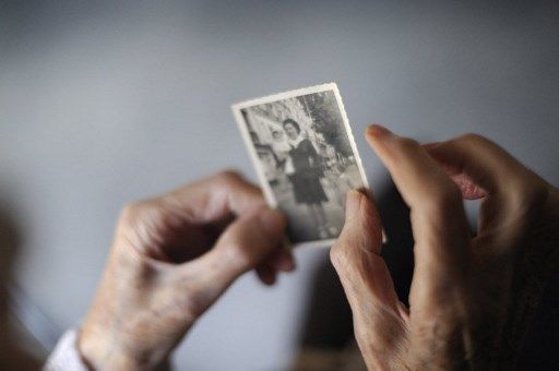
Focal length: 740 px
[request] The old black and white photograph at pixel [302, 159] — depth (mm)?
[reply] 393 millimetres
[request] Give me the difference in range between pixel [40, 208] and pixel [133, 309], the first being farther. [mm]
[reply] 82 millimetres
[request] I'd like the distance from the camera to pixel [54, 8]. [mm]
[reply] 454 millimetres
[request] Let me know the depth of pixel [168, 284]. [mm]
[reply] 452 millimetres
